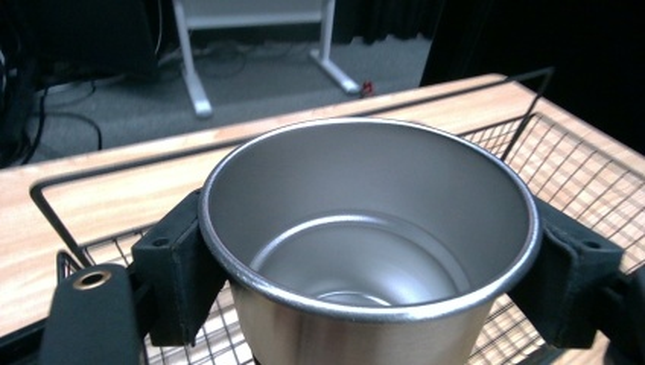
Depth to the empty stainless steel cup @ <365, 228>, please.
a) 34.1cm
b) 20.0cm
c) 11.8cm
c
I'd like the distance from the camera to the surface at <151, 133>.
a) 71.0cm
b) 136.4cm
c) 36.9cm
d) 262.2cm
b
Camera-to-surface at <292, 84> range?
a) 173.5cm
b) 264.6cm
a
